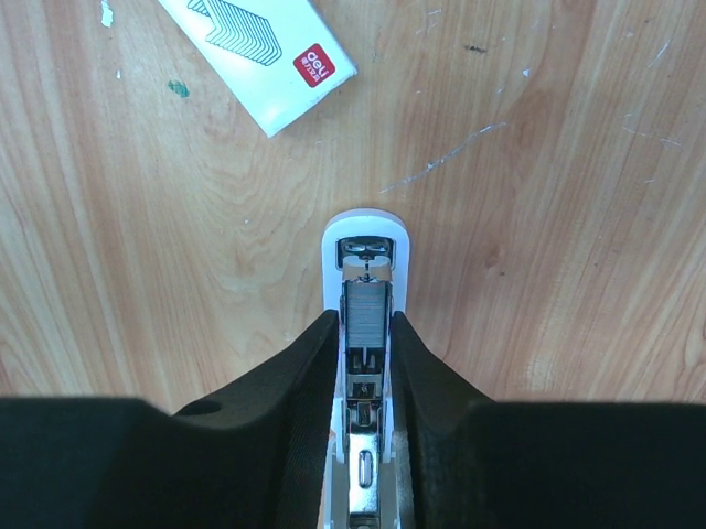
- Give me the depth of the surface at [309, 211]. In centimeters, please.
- 16.2 centimeters
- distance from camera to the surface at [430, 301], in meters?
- 0.181 meters
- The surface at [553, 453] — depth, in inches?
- 1.2 inches
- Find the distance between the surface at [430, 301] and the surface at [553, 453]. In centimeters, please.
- 15.2 centimeters
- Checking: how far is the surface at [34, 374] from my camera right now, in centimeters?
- 20.2 centimeters
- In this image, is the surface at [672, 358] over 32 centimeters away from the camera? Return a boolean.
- False
